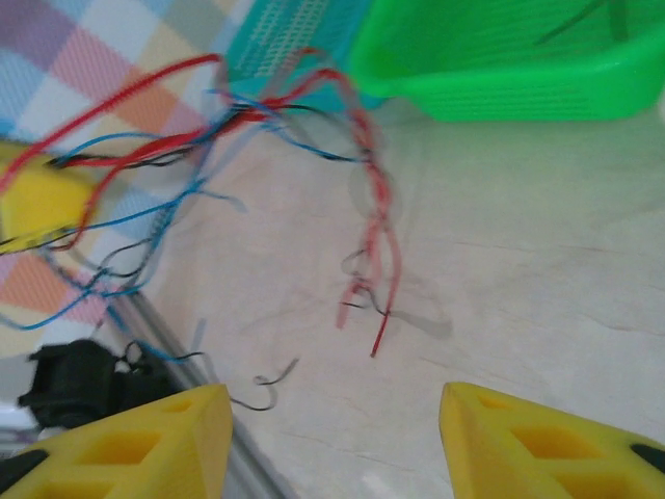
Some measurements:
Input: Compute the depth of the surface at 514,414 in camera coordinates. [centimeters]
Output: ~7.3 centimeters
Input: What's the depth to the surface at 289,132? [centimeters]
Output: ~57.9 centimeters
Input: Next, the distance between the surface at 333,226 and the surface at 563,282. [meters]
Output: ~0.234 meters
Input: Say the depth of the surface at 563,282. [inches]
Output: ~10.9 inches
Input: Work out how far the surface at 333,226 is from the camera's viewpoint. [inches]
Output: ~17.5 inches
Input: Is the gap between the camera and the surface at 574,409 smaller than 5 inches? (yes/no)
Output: no
